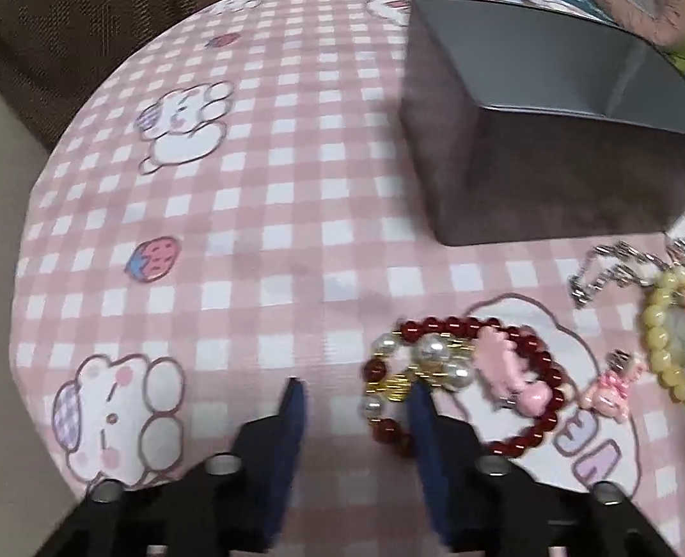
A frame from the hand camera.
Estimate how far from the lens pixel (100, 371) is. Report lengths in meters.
0.133m
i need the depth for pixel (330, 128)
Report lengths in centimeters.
19.2cm
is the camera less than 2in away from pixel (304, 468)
nope
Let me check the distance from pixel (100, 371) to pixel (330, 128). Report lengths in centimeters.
15.6cm
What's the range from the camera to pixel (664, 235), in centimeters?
15.5cm
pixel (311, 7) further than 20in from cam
nope
